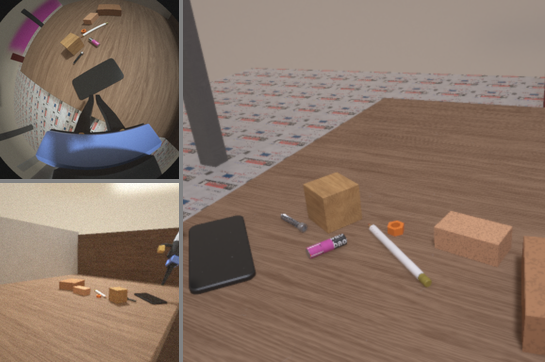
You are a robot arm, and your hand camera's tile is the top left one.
range to the nut at x=83, y=30 (millimeters):
224
range to the cube at x=72, y=43 (millimeters):
180
range to the point at x=75, y=85 (millimeters):
216
